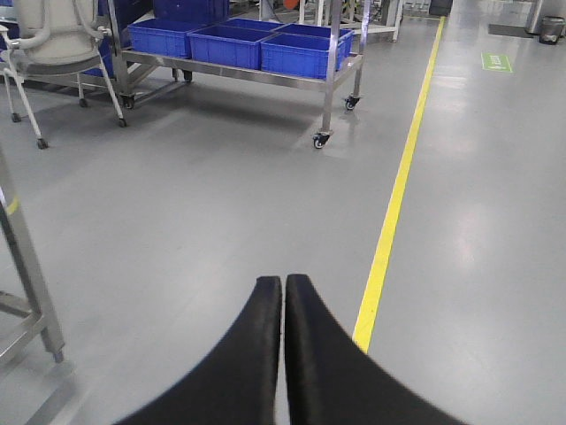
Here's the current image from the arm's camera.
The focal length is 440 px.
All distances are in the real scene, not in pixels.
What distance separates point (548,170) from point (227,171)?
Approx. 1.62 m.
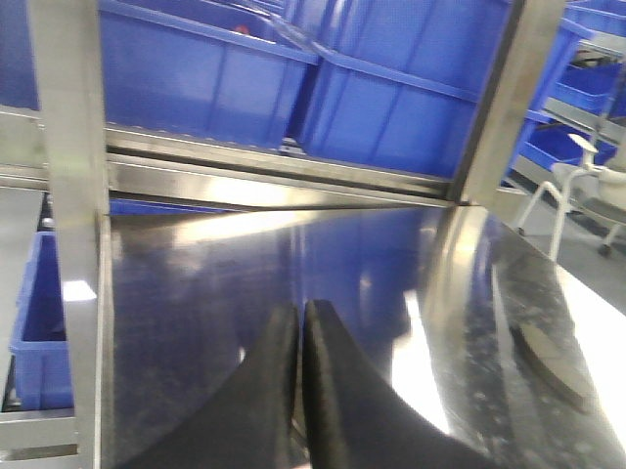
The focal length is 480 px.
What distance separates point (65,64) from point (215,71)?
Approx. 0.24 m.
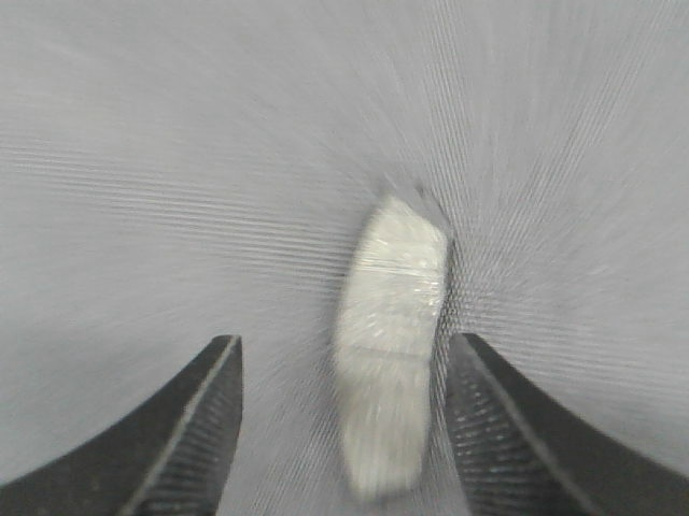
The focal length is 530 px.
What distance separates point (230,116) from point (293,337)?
Approx. 0.10 m.
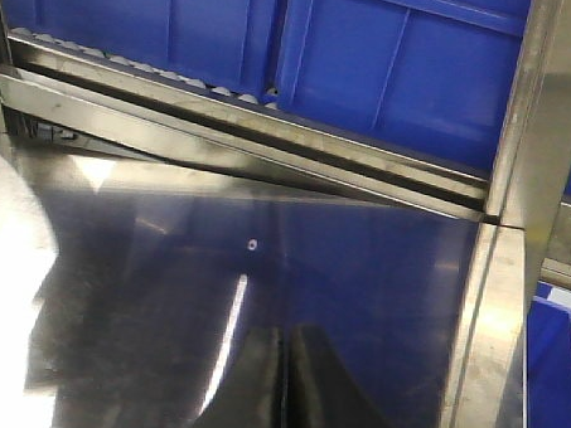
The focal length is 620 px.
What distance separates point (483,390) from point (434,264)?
Approx. 0.15 m.
